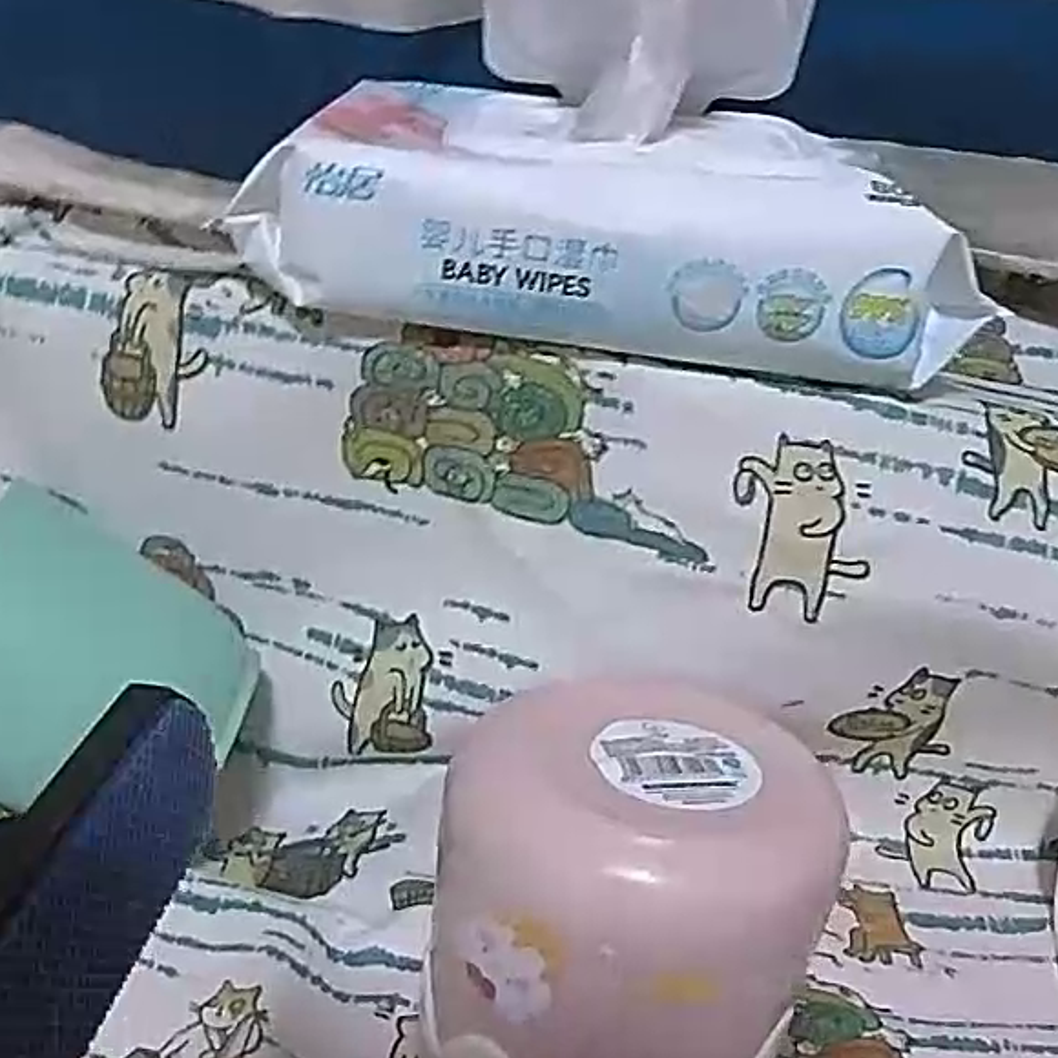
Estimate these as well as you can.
Prompt: how long is the thing, the baby wipes pack near column 737, row 245
In centimeters, please.
Response: 20.5 centimetres

Prompt: Any idea how wide the baby wipes pack near column 737, row 245 is? In centimeters, please.
Response: 5.8 centimetres

Prompt: Depth reading at the baby wipes pack near column 737, row 245? In centimeters, please.
Response: 30.1 centimetres

Prompt: depth of the mint cup near column 48, row 615
In centimeters, please.
Response: 25.6 centimetres

